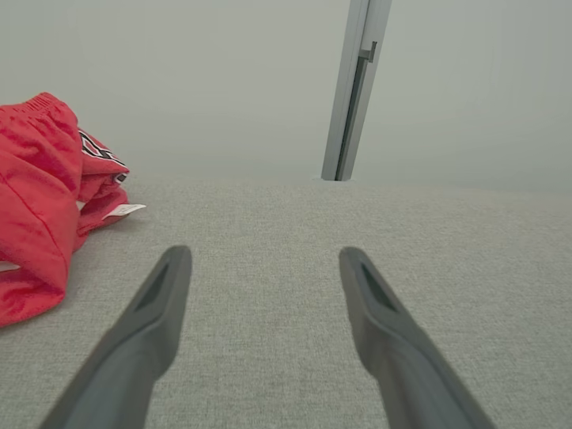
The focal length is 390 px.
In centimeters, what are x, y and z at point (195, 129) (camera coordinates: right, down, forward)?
(-16.8, -15.8, 72.6)

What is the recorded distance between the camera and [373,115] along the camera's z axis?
74.7 centimetres

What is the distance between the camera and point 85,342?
0.226 metres

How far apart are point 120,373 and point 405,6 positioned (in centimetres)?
73.8

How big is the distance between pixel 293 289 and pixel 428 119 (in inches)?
23.35

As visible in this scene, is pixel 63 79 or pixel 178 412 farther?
pixel 63 79

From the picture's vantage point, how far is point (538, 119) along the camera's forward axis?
769 mm

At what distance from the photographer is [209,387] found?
0.208 metres

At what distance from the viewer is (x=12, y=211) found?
0.745 ft

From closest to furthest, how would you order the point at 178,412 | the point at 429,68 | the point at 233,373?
the point at 178,412, the point at 233,373, the point at 429,68

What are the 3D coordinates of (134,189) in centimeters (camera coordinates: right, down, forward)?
(-16.2, -2.6, 41.4)

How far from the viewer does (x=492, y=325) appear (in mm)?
269

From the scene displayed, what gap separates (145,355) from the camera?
73 millimetres

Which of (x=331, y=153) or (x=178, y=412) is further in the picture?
(x=331, y=153)

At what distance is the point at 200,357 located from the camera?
0.736 feet

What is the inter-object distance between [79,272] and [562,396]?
0.329m

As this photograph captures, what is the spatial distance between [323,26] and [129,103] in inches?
14.31

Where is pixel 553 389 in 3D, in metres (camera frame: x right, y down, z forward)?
(0.162, 0.105, 0.228)

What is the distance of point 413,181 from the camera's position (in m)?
0.821

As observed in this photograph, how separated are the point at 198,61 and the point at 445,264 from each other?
1.768ft

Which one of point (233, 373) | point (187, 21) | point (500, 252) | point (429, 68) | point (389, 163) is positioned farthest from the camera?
point (389, 163)

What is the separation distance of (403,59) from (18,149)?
63.3 centimetres

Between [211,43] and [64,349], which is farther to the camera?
[211,43]
